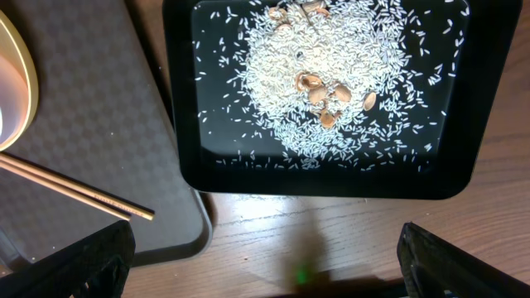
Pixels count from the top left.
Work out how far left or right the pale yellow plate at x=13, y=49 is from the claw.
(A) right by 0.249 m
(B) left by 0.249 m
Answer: (B)
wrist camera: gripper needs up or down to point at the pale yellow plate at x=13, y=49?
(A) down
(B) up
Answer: (B)
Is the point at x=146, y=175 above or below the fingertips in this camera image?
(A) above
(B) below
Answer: (A)
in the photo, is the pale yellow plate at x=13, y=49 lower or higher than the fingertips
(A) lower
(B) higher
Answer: (B)
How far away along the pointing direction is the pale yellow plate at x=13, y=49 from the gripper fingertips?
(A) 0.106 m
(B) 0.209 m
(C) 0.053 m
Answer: (B)
